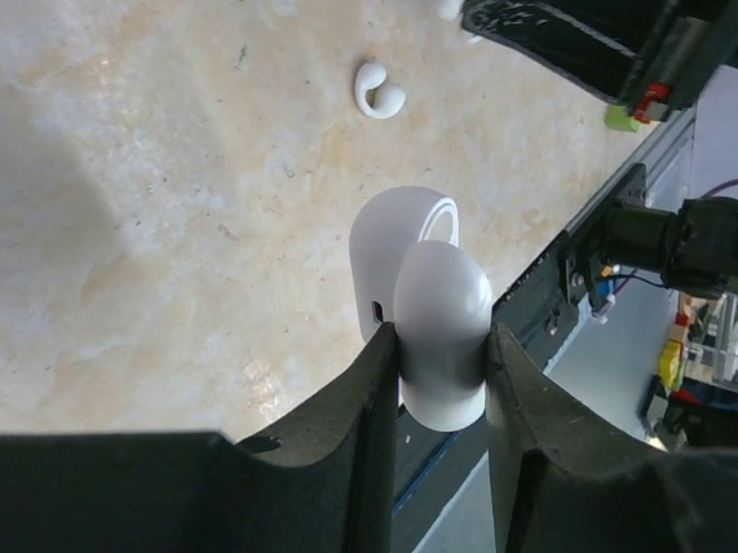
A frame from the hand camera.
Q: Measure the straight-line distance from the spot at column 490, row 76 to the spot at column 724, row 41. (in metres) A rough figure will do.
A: 0.18 metres
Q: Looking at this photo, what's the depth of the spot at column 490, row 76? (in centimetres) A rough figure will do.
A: 35 centimetres
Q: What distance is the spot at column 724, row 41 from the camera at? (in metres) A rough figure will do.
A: 0.18 metres
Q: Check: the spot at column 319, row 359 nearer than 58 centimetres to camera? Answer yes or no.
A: yes
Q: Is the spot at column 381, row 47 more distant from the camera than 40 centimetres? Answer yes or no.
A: no
